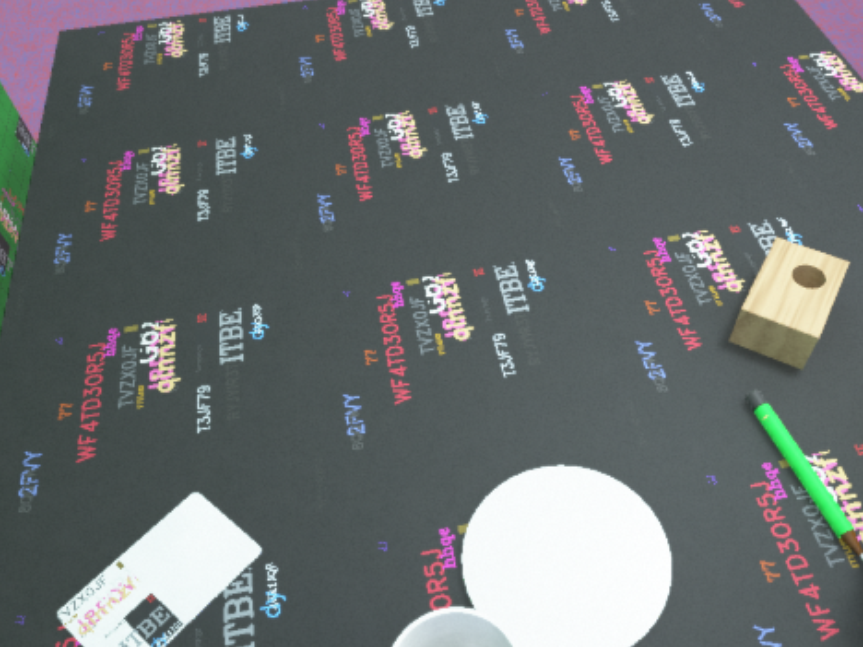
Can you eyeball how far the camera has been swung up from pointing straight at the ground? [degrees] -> 40 deg
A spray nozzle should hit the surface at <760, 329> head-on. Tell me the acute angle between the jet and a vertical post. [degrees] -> 90 deg
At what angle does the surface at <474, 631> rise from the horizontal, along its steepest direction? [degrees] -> 88 deg
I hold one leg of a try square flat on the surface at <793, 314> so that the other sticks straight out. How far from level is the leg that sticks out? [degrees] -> 90 deg
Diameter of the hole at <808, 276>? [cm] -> 1.9cm
